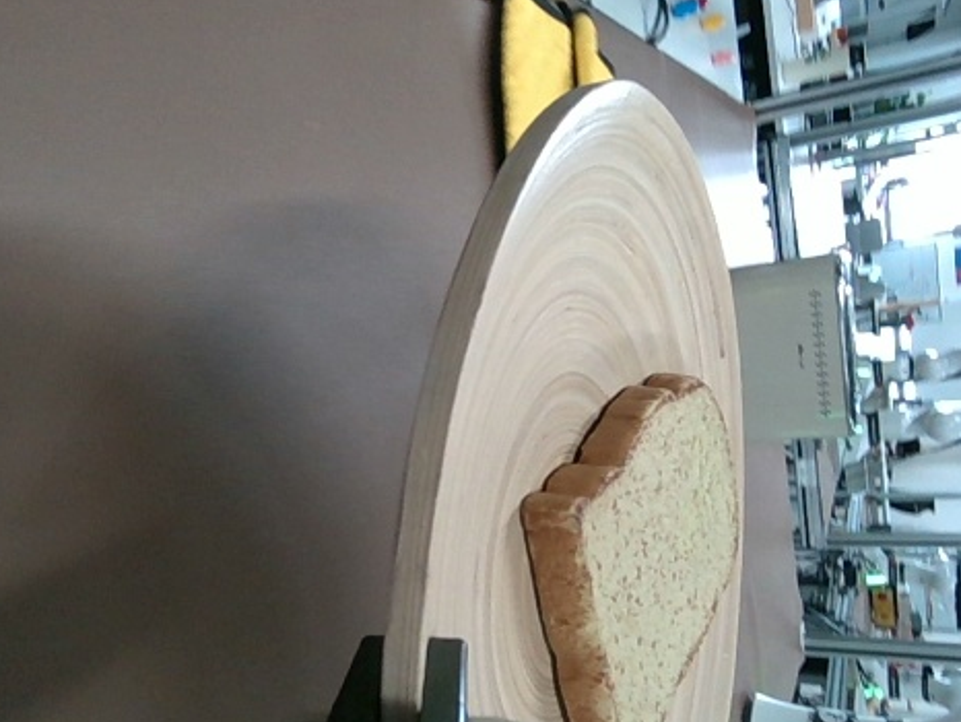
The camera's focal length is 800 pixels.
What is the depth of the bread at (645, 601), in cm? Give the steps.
Real size ≈ 11.7 cm
Edges: (612, 400), (664, 713)
Apparent size = √((664 − 612)² + (713 − 400)²) = 317 px
Distance = focal length × real size / apparent size = 800 × 11.7 / 317 = 29.5 cm
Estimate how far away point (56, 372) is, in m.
0.256
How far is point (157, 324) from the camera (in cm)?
29.3
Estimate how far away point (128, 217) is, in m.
0.285
